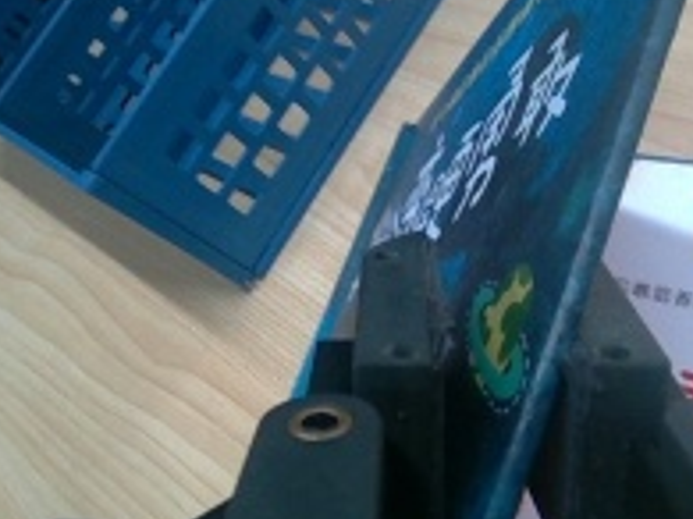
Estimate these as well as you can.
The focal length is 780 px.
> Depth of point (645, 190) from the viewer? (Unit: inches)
Approximately 9.7 inches.
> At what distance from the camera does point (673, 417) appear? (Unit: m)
Approximately 0.070 meters.
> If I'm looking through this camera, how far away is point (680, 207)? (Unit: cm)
Approximately 23.7 centimeters.
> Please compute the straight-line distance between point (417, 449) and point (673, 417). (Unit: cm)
Approximately 2.5 centimeters.
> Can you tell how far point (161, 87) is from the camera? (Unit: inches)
Approximately 10.2 inches.
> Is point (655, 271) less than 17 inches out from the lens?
Yes.
